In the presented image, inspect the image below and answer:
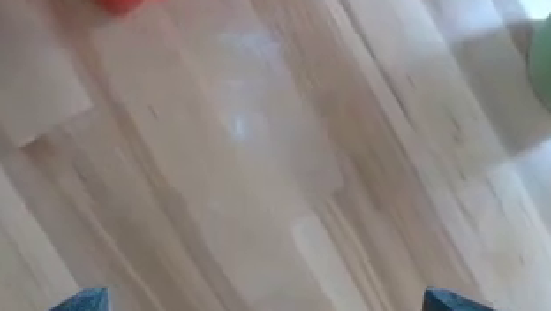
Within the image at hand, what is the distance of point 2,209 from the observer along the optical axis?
0.21m

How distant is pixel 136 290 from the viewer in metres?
0.22

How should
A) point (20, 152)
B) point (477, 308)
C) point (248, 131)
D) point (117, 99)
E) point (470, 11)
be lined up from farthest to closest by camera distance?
point (470, 11), point (248, 131), point (117, 99), point (20, 152), point (477, 308)

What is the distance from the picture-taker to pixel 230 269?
24.3cm

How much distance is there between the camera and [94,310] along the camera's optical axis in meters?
0.09

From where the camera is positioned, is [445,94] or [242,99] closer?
[242,99]

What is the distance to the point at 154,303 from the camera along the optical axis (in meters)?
0.23

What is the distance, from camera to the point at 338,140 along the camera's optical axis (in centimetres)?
27.9

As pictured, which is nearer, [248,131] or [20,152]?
[20,152]

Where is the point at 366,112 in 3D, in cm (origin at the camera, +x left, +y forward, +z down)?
(-4.3, 28.9, -2.0)

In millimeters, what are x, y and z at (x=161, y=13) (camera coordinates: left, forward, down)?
(50, 252, -61)

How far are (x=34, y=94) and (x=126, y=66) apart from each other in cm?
4.0

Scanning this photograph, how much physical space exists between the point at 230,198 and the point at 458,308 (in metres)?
0.16

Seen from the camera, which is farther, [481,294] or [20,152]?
[481,294]

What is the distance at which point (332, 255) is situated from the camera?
0.872 feet

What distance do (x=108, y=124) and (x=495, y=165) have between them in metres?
0.20

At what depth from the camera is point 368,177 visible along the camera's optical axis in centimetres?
28.2

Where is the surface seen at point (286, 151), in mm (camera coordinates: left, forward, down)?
(-4, 266, -2)

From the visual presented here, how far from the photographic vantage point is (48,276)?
21.0 centimetres

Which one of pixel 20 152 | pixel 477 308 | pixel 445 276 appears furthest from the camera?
pixel 445 276

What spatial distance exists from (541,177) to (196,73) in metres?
0.20

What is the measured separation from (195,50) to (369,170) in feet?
0.33

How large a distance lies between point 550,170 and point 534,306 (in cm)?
7.7
